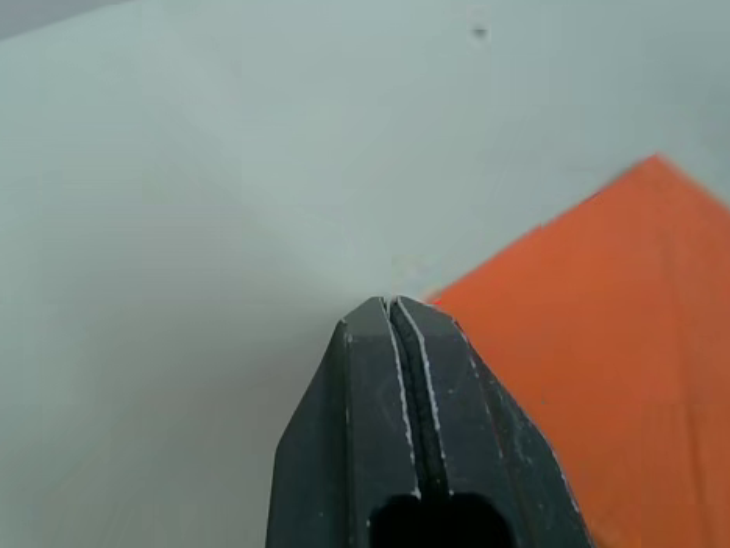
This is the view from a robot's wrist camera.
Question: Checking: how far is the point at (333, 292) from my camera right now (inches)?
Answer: Roughly 4.5 in from the viewpoint.

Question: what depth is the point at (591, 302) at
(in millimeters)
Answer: Its depth is about 117 mm.

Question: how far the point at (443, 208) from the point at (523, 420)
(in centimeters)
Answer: About 6.7 cm apart.

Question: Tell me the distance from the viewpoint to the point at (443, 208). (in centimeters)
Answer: Approximately 12.8 cm.

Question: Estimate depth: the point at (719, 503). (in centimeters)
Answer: Its depth is about 9.4 cm.

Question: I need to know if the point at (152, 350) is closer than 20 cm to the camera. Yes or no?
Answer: yes

